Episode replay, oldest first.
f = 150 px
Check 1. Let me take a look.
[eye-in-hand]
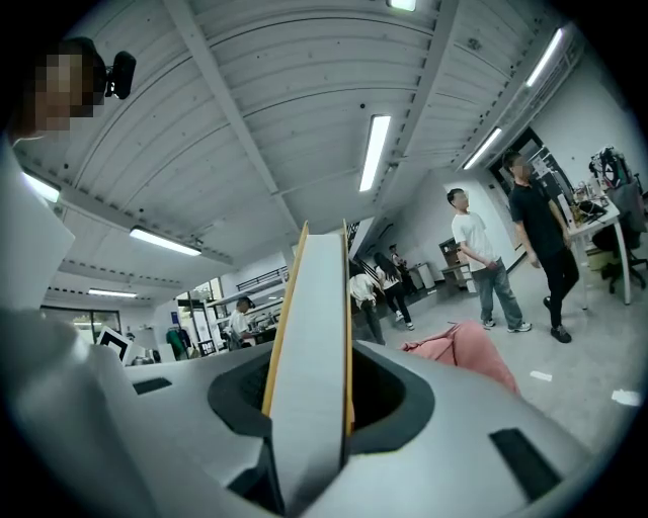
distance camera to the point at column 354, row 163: 6.9 feet.
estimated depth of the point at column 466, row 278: 8.2 feet.
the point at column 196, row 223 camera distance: 6.3 feet.
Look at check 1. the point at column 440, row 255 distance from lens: 10.9 feet.
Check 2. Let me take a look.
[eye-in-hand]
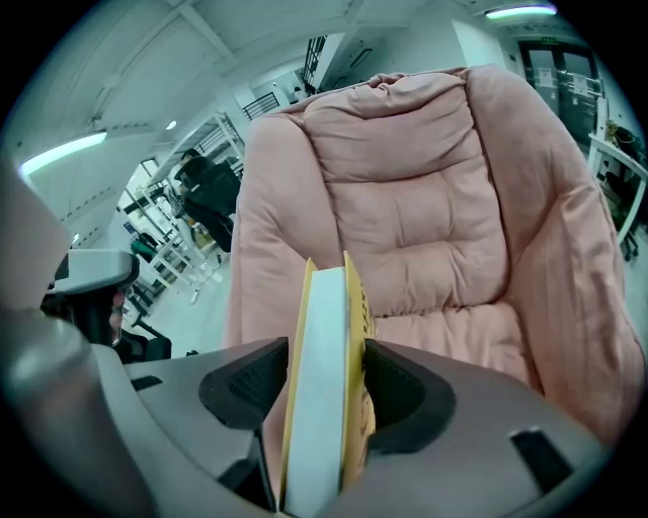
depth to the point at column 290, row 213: 0.8 feet.
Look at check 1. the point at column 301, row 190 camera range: 7.6 feet.
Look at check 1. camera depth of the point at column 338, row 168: 7.0 feet.
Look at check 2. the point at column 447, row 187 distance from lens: 0.8 feet.
